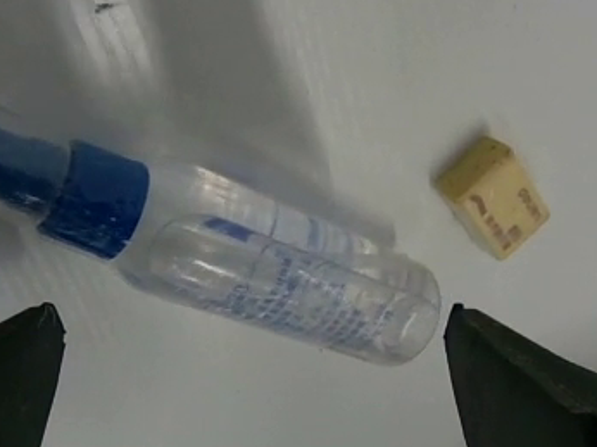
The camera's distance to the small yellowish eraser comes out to 195 millimeters.
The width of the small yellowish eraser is 23 millimeters.
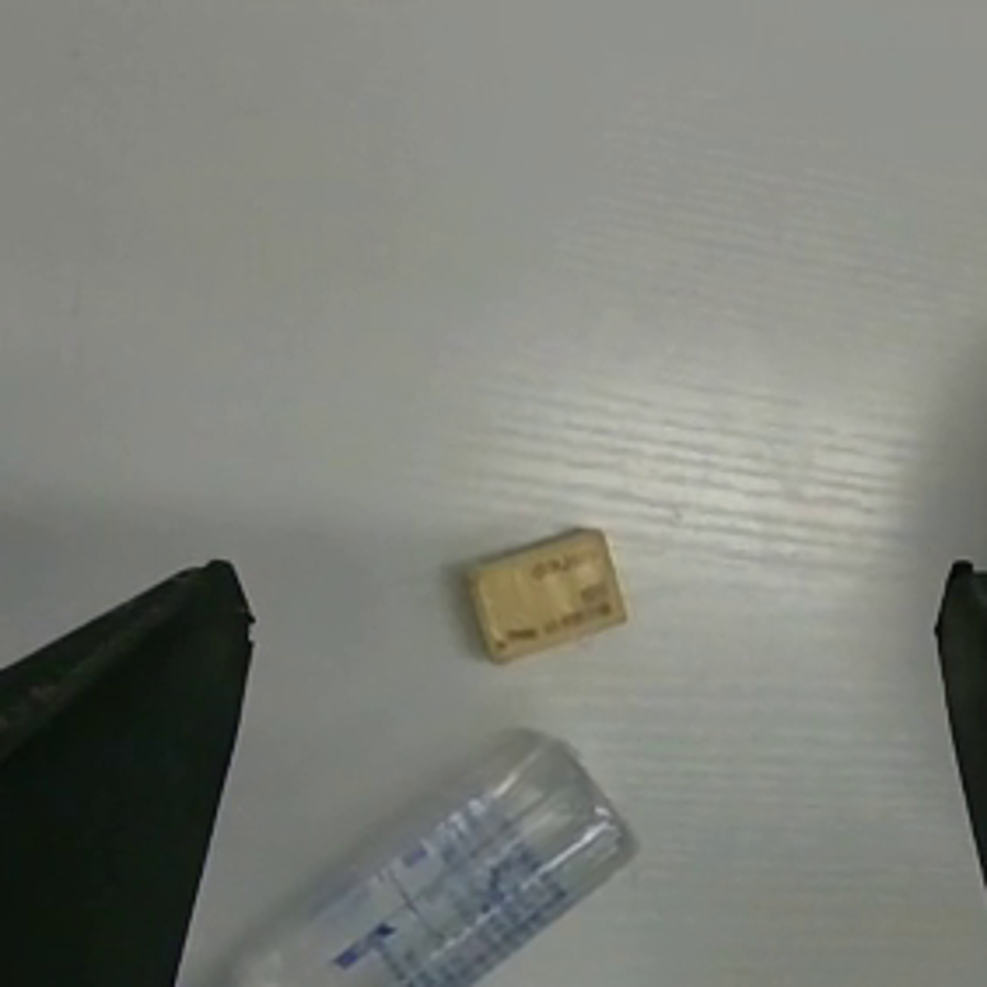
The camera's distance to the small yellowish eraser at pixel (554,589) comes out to 308 millimeters.
